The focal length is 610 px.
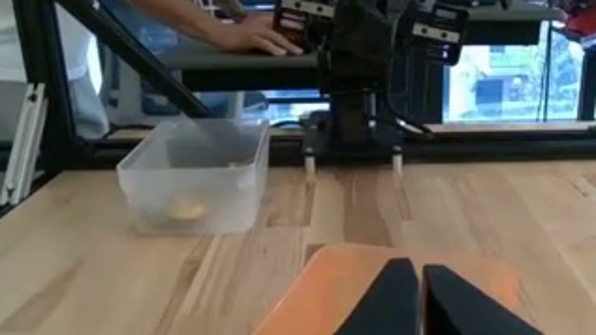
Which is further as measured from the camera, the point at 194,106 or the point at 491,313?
the point at 194,106

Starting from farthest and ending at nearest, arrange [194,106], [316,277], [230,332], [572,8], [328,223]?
1. [572,8]
2. [194,106]
3. [328,223]
4. [316,277]
5. [230,332]

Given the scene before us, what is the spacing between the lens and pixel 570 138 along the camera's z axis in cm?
77.7

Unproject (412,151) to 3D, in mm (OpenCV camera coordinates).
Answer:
(146, -20, 758)

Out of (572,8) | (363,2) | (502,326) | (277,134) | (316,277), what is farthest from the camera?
(572,8)

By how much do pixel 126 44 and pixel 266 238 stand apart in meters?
0.310

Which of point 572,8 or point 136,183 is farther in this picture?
point 572,8

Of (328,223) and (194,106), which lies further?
(194,106)

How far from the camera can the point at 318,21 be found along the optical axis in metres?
0.572

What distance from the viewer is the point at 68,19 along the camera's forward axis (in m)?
0.817

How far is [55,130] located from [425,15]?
1.553ft

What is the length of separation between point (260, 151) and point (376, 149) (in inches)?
6.89

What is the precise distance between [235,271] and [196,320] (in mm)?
74

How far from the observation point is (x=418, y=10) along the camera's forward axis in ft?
1.856

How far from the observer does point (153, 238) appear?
592 mm

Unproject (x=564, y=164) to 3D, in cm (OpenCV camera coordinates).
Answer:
(33.0, -0.4, 71.6)

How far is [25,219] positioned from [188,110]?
217mm

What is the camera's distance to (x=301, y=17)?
0.570 metres

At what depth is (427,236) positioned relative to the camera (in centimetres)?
55.9

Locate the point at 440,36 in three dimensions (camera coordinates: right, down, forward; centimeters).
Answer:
(13.8, -12.6, 57.5)

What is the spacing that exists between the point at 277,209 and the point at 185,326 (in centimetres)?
21.4

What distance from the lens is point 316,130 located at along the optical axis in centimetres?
80.4

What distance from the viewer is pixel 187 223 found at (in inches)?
23.09
